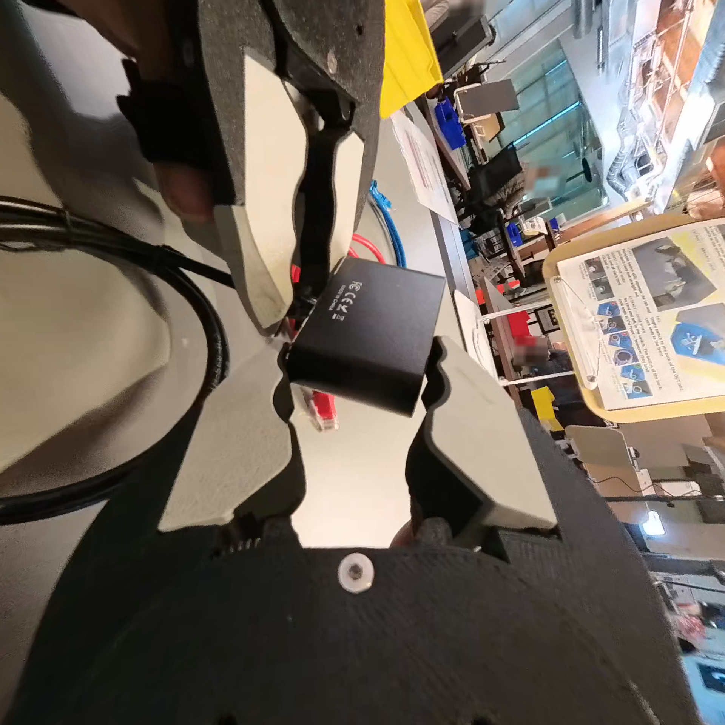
**Question:** Kindly provide the distance between the spot at [33, 52] and the spot at [8, 454].
[A] 10 centimetres [B] 32 centimetres [C] 18 centimetres [D] 56 centimetres
**Answer:** C

**Question:** From this vantage point, how far off is the spot at [92, 65]?
[A] 16 centimetres [B] 32 centimetres
**Answer:** A

**Question:** Now find how far the spot at [92, 65] is from the spot at [298, 133].
[A] 58 centimetres [B] 29 centimetres [C] 15 centimetres
**Answer:** C

**Question:** Tell me the distance from the camera to the spot at [409, 24].
[A] 57 centimetres [B] 38 centimetres [C] 26 centimetres [D] 17 centimetres
**Answer:** B

